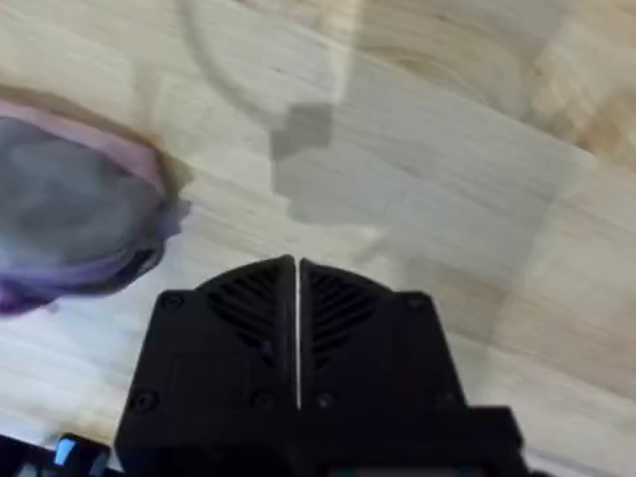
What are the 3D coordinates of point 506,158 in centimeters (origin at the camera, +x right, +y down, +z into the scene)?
(9.3, -4.0, 24.5)

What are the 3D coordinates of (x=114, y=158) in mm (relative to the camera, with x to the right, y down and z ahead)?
(-103, -41, 239)

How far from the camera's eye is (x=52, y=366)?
379 millimetres

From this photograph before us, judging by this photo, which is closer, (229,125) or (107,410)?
(229,125)

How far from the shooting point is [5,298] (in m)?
0.197

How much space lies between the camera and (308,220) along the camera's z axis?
27.6 cm

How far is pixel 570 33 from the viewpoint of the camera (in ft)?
0.682

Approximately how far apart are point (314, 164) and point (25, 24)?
15.3 cm

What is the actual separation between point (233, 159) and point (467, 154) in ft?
0.391

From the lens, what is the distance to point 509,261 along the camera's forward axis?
11.18 inches

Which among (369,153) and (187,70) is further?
(369,153)

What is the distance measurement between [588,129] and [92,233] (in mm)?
231

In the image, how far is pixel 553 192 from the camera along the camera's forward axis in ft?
0.838

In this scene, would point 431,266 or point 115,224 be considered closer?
point 115,224

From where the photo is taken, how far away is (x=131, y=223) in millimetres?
218

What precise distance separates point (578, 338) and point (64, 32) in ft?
1.111

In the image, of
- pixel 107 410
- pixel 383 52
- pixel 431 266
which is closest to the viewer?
pixel 383 52

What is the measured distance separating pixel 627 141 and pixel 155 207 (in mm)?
229

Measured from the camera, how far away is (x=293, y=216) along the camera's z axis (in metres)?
0.276

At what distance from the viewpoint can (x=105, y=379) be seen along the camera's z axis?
1.256 feet

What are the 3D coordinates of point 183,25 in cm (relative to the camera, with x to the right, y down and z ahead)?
(-6.1, -9.6, 21.5)

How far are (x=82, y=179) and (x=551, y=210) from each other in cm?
23.5

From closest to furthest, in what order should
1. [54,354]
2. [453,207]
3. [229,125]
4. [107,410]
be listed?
[229,125] < [453,207] < [54,354] < [107,410]
